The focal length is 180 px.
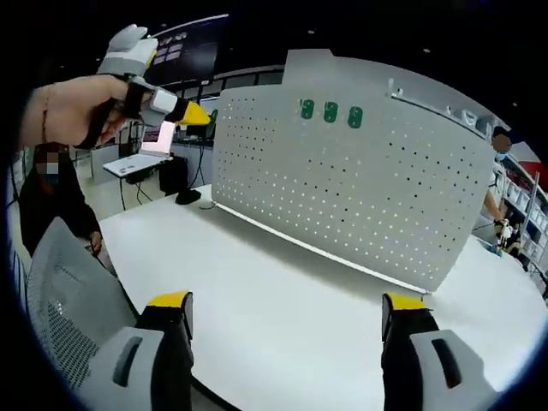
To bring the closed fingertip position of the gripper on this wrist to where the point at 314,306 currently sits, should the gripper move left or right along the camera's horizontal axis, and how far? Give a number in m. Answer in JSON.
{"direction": "right", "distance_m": 0.040}

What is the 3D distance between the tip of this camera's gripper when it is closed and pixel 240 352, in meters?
0.163

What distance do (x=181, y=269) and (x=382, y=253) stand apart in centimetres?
41.8

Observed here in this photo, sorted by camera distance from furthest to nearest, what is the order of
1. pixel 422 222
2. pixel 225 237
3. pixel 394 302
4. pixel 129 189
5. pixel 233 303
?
1. pixel 129 189
2. pixel 225 237
3. pixel 422 222
4. pixel 233 303
5. pixel 394 302

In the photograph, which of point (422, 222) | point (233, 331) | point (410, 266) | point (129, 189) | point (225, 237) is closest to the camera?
point (233, 331)

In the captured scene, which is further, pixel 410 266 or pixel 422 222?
pixel 410 266

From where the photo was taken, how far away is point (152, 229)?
38.4 cm

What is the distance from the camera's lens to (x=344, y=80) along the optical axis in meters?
2.187

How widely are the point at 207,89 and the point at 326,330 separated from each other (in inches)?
215.42

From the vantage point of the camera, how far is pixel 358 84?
83.75 inches

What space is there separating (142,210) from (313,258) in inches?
21.37

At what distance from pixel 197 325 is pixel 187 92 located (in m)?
6.067

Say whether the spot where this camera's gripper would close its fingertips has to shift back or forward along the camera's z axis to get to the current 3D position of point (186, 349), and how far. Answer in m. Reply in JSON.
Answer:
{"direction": "back", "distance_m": 0.074}

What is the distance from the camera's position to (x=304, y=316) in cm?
25.8

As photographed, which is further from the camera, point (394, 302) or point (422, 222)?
point (422, 222)

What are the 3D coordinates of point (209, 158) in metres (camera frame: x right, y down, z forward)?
(-1.066, -0.730, 2.329)

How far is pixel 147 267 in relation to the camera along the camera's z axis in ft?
0.892

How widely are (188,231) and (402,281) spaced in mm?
539

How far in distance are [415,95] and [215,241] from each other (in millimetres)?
3105

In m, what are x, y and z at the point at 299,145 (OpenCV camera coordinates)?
(0.031, -0.142, 0.374)

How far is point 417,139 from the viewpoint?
0.814 feet

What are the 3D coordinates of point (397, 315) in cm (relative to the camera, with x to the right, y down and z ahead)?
(5.9, 5.5, 7.0)

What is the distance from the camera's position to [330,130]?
330 mm

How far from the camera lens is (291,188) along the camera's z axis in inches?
16.37

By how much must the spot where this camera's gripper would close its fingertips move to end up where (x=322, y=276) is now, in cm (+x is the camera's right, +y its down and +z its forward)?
(6.7, 8.2, 22.7)

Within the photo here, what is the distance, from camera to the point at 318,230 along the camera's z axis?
1.347ft

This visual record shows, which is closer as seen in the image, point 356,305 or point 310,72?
point 356,305
